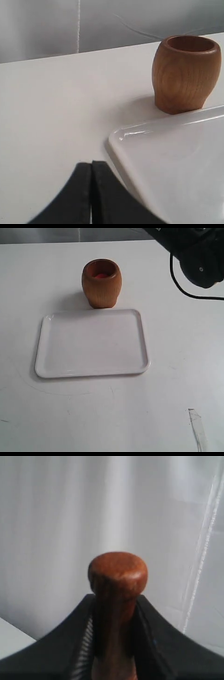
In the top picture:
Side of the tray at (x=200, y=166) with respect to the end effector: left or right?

right

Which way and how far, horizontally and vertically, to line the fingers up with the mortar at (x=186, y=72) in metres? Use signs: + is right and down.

(0.127, -0.005)

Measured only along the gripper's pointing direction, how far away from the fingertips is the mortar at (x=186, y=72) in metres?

0.258

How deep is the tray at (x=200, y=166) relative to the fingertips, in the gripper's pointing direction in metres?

0.191

